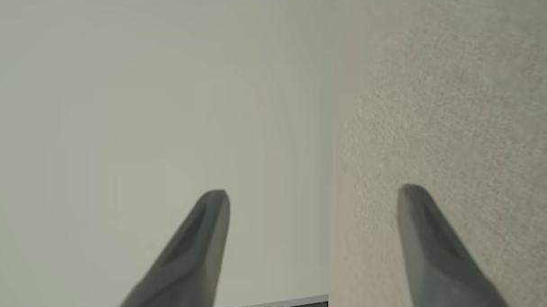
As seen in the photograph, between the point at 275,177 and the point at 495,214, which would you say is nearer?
the point at 495,214

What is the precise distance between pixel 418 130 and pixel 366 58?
90 mm

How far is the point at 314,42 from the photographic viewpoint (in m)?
0.724

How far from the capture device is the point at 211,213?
0.322ft

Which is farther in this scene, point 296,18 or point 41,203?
point 41,203

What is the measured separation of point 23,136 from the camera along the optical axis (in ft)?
2.478

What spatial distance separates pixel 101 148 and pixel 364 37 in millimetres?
616

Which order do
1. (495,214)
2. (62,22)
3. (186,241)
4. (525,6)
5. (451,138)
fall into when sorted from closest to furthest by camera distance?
1. (186,241)
2. (525,6)
3. (495,214)
4. (451,138)
5. (62,22)

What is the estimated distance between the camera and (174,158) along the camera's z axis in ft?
2.656

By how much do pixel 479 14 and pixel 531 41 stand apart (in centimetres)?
2.8

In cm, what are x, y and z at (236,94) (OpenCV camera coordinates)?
(-6.2, -9.9, 75.7)

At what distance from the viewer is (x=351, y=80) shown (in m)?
0.322

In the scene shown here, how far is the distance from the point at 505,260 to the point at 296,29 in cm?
61.9

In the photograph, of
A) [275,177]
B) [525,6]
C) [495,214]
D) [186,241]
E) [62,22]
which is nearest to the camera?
[186,241]

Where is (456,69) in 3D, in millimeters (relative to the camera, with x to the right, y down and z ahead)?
(68, -31, 162)

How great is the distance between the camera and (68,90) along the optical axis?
72.6 centimetres

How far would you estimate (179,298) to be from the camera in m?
0.079

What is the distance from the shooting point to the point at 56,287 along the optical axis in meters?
0.928

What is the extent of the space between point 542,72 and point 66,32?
0.697 meters

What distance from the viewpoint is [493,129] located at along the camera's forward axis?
0.140m

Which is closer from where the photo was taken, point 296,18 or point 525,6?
point 525,6

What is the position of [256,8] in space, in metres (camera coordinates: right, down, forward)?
(-0.026, -0.222, 0.689)

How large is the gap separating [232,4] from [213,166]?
0.289m
